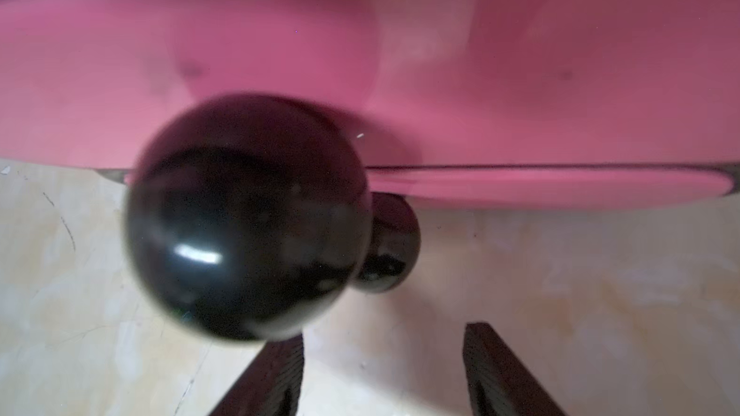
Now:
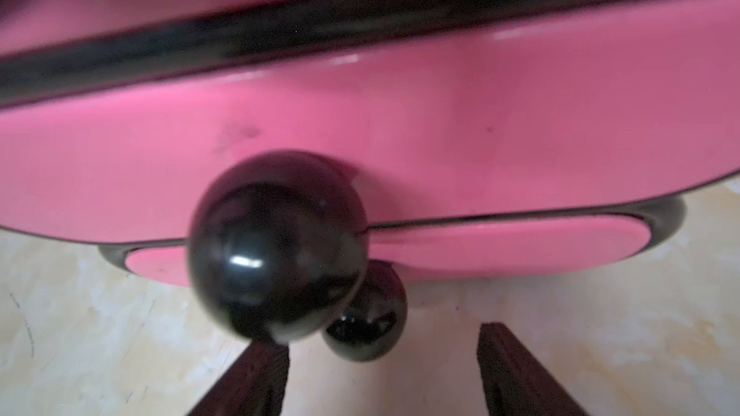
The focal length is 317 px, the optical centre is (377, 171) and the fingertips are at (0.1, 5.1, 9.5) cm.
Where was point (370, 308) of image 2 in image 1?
[380, 243]
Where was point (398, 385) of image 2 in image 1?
[413, 304]
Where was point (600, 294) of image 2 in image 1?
[641, 232]
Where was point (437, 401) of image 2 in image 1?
[448, 321]
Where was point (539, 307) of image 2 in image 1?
[568, 239]
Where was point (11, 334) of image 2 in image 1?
[52, 229]
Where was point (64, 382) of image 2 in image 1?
[106, 274]
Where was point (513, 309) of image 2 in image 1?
[537, 239]
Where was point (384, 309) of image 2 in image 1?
[395, 246]
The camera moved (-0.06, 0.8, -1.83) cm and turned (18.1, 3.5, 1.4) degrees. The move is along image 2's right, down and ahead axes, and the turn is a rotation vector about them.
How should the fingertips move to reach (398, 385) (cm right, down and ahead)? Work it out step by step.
In image 1: (413, 304)
Lens distortion: small
Without the rotation = (413, 304) rotated by (-18.1, -3.5, -1.4) degrees = (404, 443)
Parallax in y = 443 - 385 = 58 px
Pixels from centre = 443 - 171 = 272 px
Depth = (focal length * move down - pixels from centre * move ahead) / parallax = (317 * 0.8 - 272 * (-1.83)) / 58 = (253.6 - (-497.76)) / 58 = 751.36 / 58 = 13.0 cm
Right of the camera ~ 0.9 cm
Down from the camera ~ 8.2 cm
Offset = (right, down, depth) - fingertips = (0.9, 8.2, 13.0) - (0.1, 5.1, 9.5) = (0.8, 3.1, 3.5) cm
Between the fingers? no
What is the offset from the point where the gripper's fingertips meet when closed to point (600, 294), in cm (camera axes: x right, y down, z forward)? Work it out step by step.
In image 1: (641, 232)
Lens distortion: small, but non-square pixels can throw off triangulation
Estimated depth ~ 12.6 cm
Right of the camera ~ 8.9 cm
Down from the camera ~ 4.6 cm
Offset = (right, down, depth) - fingertips = (8.9, 4.6, 12.6) - (0.1, 5.1, 9.5) = (8.8, -0.5, 3.1) cm
Between the fingers? no
